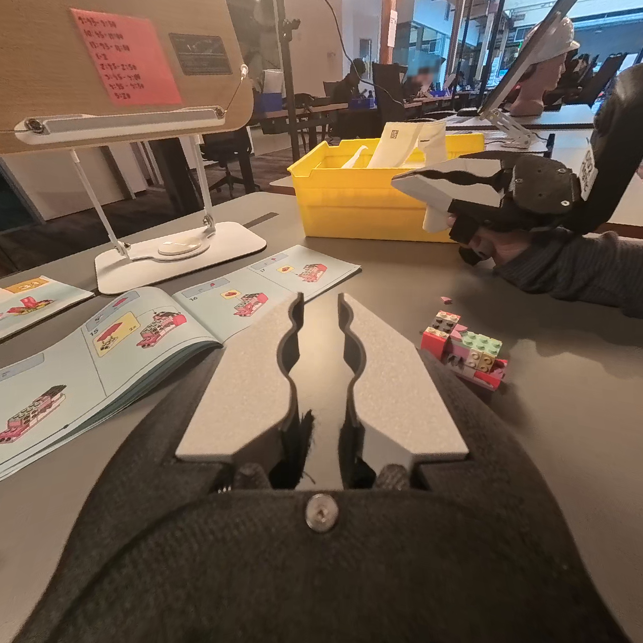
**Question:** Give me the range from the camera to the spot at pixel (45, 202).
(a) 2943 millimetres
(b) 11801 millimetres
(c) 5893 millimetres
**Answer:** (a) 2943 millimetres

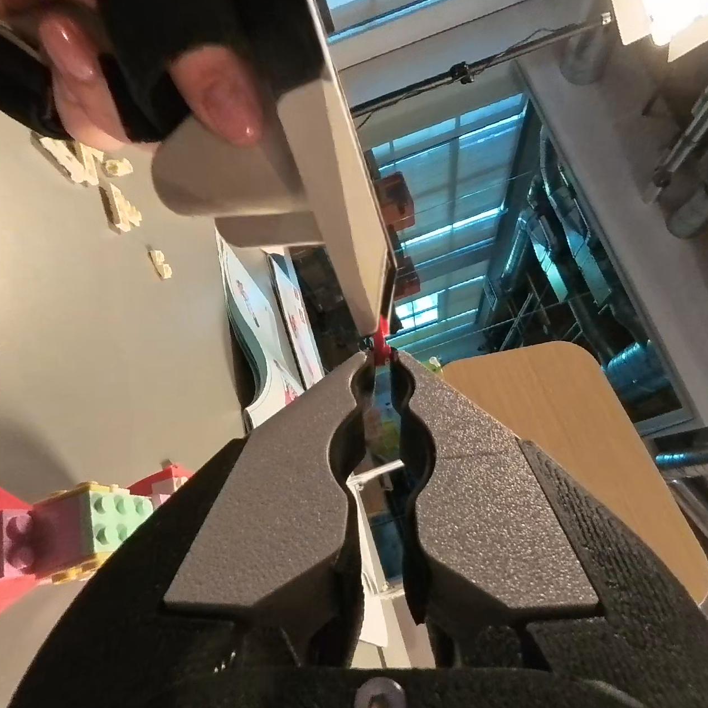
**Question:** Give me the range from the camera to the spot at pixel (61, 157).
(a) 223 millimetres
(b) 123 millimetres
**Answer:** (a) 223 millimetres

